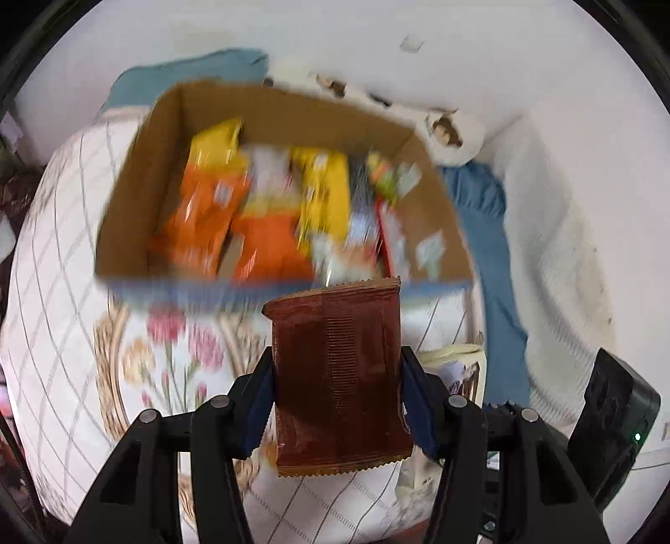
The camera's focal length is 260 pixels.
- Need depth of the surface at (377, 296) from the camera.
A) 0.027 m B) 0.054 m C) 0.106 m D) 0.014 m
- C)
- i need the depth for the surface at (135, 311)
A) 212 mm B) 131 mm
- A)
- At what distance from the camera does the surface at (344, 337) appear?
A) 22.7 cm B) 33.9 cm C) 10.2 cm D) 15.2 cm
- C)
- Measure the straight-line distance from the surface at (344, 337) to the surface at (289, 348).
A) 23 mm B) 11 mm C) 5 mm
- A)
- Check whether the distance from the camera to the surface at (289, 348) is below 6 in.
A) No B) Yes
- B)
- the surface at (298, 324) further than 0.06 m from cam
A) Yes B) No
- A)
